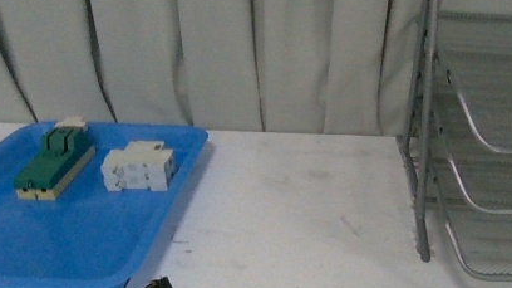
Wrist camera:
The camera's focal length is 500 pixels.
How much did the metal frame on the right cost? I can't tell its price from the photo.
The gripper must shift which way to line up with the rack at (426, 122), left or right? Right.
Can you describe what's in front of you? I see a white tabletop with a blue tray on the left holding two blocky objects, one green and cream and the other white. A grey metal rack stands on the right. Pale, pleated curtains hang behind everything.
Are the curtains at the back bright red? No, they're a pale greyish white.
